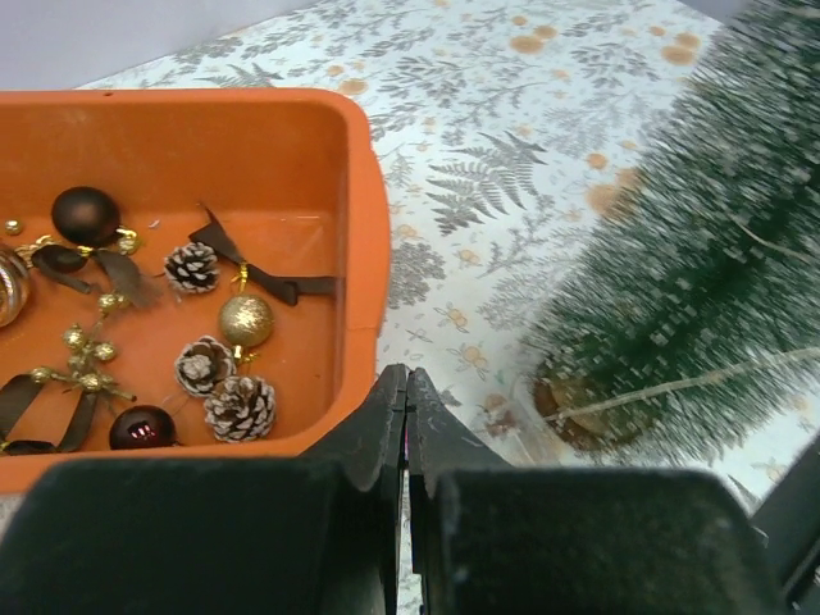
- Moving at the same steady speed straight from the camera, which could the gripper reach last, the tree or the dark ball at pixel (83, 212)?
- the dark ball
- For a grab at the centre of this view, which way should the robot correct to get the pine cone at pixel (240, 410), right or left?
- left
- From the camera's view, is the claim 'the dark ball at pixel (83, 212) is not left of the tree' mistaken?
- yes
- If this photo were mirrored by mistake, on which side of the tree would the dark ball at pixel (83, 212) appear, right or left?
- right
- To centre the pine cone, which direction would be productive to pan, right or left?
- left
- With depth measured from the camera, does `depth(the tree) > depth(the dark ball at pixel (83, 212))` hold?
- no
